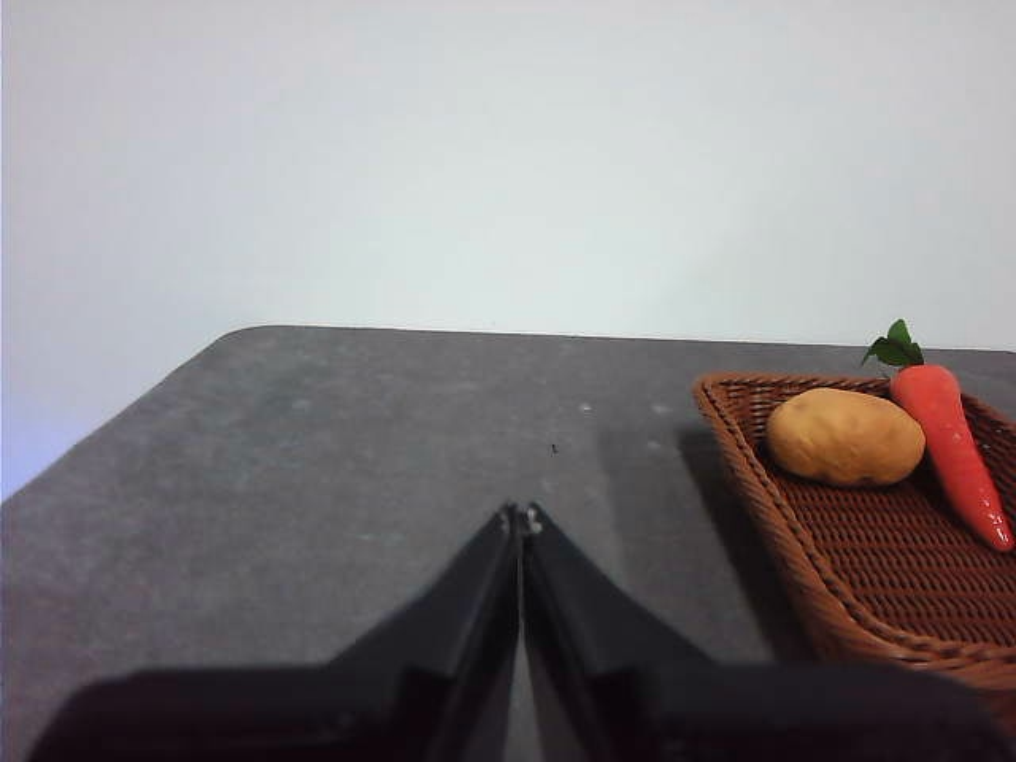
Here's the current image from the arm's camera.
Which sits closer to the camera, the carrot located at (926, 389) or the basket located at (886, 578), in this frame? The basket.
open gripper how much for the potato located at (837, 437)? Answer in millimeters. 60 millimeters.
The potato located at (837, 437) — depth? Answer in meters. 0.453 meters.
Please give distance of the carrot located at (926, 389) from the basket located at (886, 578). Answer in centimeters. 15.4 centimeters.
